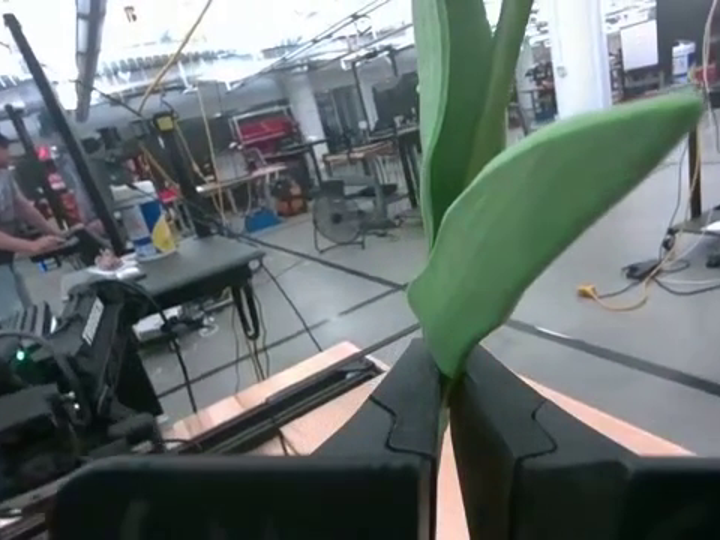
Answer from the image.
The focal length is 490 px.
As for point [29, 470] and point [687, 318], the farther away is point [687, 318].
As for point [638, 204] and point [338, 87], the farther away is point [338, 87].
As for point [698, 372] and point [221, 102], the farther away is point [221, 102].
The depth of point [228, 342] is 3.30 metres.
